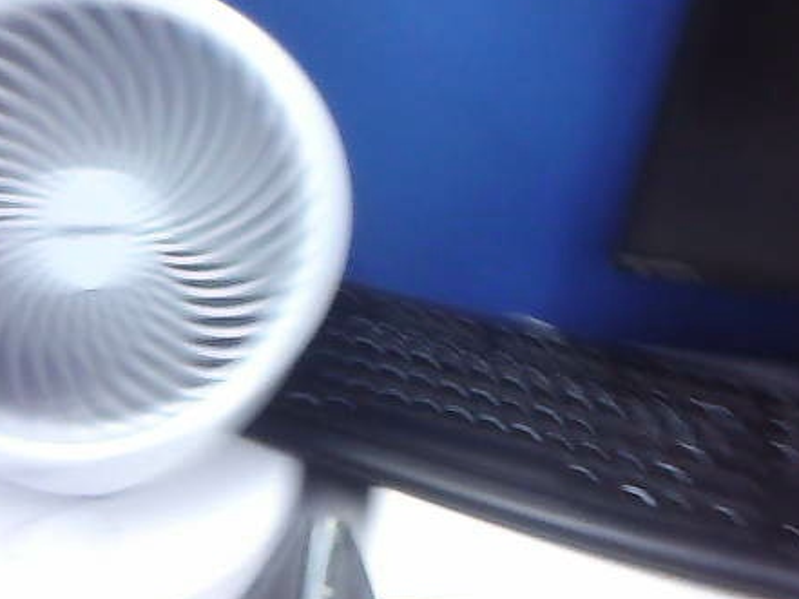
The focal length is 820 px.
**Question:** From the middle of the image, which direction, left or right, should a sideways sweep go so that it reaches the border having never met the white fan?
**Answer:** Right.

**Question:** Facing the same way as the lens, would the keyboard at (718,473) be off to your right or left?
**Answer:** Right.

**Question:** Turning the image 90 degrees clockwise, in which half would the white fan land, bottom or top?
**Answer:** Top.

